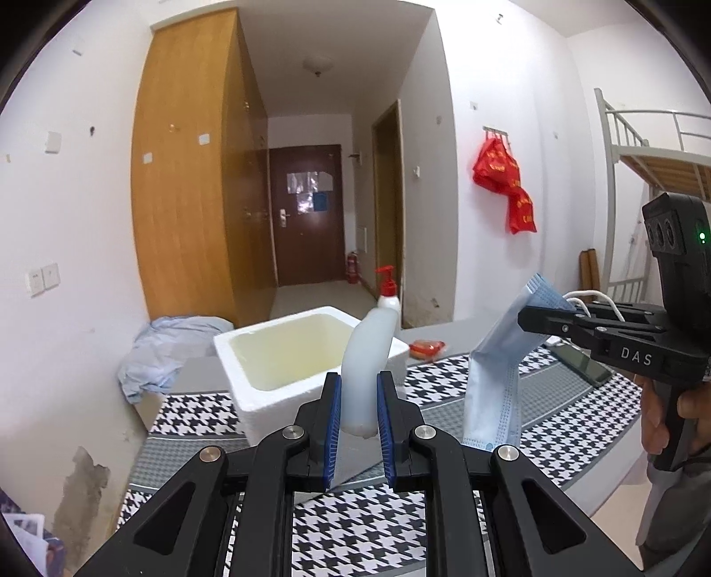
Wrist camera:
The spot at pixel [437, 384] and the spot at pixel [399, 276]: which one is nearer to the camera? It's the spot at pixel [437, 384].
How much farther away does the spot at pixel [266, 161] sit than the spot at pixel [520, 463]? Close to 316.6 cm.
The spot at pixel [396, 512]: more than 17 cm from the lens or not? Yes
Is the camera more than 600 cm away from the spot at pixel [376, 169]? No
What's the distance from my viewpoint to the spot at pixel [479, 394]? 18.8 cm or so.
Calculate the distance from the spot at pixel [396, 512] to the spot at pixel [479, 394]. Roughly 17.9 cm in a straight line.
